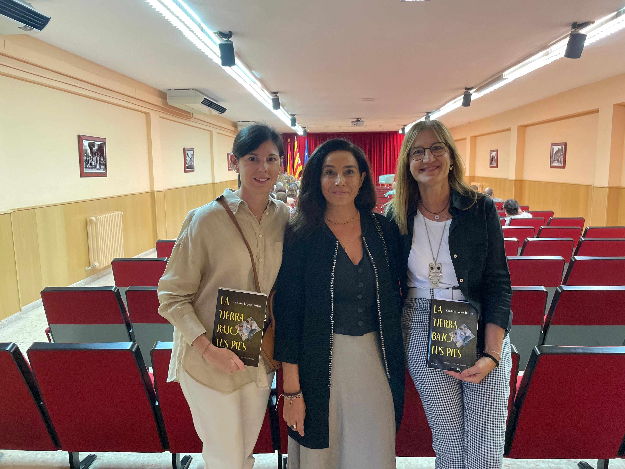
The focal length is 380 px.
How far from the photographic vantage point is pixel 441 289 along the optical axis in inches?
56.1

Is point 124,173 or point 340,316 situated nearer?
point 340,316

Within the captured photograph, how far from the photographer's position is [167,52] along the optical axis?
546 centimetres

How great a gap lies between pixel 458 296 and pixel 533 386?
398mm

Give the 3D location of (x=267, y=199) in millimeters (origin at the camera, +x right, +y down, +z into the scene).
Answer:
(-166, -131, 1428)

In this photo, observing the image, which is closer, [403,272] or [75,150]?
[403,272]

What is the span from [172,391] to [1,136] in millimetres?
4514

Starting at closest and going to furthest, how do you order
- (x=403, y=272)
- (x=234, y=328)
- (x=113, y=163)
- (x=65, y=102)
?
(x=234, y=328), (x=403, y=272), (x=65, y=102), (x=113, y=163)

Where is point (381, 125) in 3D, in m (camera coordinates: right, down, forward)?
(3.00, -4.72, 16.64)

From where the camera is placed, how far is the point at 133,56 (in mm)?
5672

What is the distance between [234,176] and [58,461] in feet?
48.4

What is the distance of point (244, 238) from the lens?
129cm

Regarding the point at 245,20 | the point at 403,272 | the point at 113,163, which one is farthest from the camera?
the point at 113,163

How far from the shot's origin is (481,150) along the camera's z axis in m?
15.4

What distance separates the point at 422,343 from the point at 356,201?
594mm

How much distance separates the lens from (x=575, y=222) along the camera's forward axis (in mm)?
5594

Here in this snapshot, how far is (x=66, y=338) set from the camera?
8.01 feet

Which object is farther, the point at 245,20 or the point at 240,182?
the point at 245,20

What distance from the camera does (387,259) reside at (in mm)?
1409

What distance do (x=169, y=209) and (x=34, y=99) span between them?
4.53 m

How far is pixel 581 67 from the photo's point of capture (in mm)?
6668

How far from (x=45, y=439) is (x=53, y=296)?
924 millimetres

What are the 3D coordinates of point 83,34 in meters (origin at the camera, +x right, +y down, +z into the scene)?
(-2.80, -2.44, 4.71)
